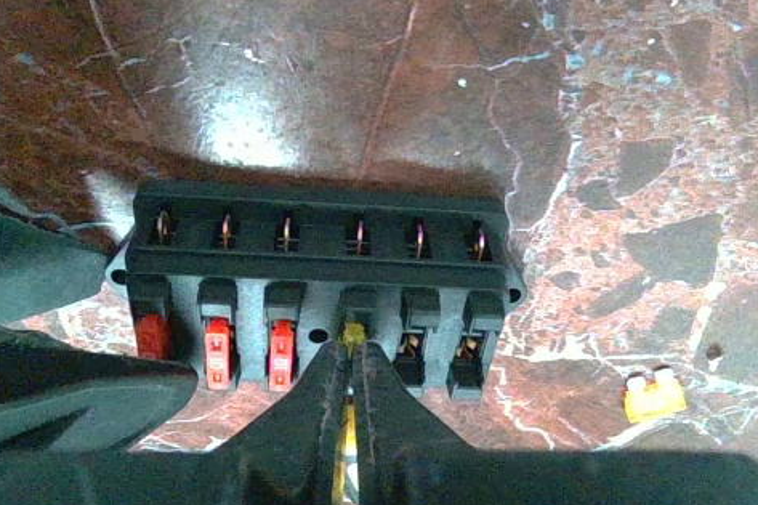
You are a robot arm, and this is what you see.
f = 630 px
How far away from the viewer does the loose yellow fuse seen at (x=656, y=398) sit? [cm] Just the number.

20.6

I need to center on the loose yellow fuse seen at (x=656, y=398). Shift left or right?

right

